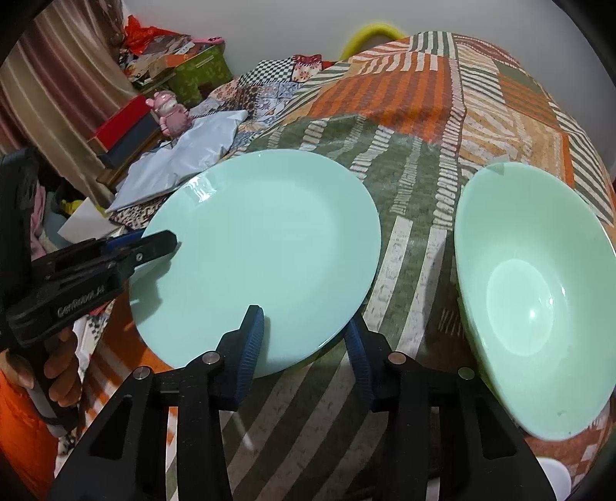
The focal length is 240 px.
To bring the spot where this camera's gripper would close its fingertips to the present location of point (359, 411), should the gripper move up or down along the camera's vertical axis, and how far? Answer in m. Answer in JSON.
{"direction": "down", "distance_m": 0.035}

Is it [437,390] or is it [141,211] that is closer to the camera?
[437,390]

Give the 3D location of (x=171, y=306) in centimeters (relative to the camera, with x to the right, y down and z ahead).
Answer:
(-8.7, 3.4, 14.1)

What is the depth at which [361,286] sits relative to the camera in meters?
0.115

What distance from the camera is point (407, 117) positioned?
20.1 cm

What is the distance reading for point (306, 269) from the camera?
0.136m

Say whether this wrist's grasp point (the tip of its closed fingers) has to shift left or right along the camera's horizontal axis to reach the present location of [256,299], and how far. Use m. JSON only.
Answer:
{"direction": "left", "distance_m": 0.027}

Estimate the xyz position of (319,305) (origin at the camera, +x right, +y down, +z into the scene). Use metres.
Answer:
(0.009, 0.025, 0.119)

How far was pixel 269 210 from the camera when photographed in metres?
0.167

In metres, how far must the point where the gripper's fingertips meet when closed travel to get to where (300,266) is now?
0.032

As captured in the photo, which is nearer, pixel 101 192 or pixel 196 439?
pixel 196 439

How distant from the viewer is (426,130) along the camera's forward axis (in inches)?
7.75

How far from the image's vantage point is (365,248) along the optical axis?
0.413 ft

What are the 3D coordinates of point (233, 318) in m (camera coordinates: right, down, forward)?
(-0.039, 0.036, 0.132)

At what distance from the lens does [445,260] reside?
0.395ft

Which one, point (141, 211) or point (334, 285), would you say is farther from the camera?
point (141, 211)

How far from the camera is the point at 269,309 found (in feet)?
0.421

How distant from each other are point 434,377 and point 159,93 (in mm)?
1028

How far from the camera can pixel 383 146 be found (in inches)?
7.57

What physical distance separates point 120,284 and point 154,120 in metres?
1.005

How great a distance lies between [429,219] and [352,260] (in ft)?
0.207

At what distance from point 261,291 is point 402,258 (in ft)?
0.278

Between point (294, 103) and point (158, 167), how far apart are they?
0.429 metres

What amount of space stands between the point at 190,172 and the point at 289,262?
0.435 metres

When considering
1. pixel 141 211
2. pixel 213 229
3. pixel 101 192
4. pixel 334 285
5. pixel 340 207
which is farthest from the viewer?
pixel 101 192

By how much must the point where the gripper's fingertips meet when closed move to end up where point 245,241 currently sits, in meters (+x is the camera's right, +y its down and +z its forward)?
(-0.039, -0.046, 0.030)

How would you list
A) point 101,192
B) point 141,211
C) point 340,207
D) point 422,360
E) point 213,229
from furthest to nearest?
point 101,192 → point 141,211 → point 213,229 → point 340,207 → point 422,360
